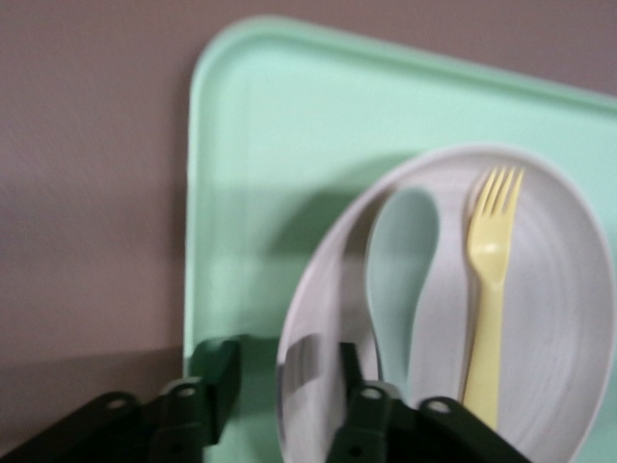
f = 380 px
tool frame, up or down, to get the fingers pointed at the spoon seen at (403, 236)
up
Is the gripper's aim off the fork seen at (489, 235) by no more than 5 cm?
no
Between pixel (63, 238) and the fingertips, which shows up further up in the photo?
pixel (63, 238)
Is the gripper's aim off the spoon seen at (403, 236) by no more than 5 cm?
no
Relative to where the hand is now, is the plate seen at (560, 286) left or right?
right
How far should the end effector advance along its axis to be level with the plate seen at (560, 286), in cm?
5.1 cm
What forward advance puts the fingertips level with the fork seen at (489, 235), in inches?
1.3 in
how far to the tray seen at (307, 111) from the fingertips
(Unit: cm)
11.5 cm
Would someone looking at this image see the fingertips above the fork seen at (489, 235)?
no
